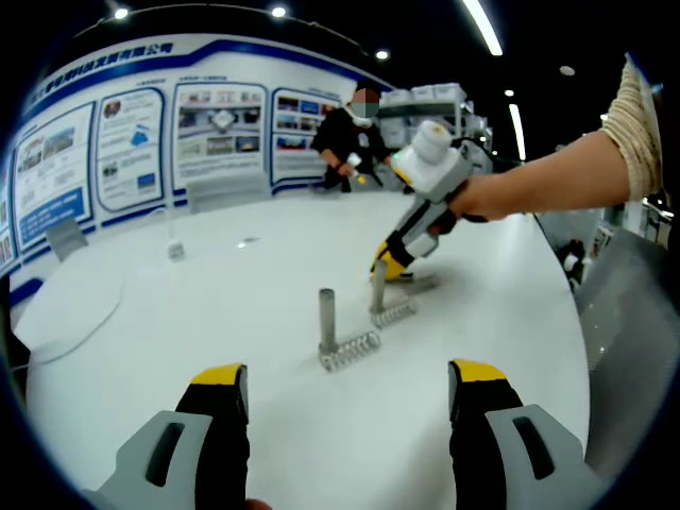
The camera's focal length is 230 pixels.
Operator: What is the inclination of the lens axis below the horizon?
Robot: roughly 22 degrees
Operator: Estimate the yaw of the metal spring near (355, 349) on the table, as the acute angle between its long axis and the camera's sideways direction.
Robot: roughly 34 degrees
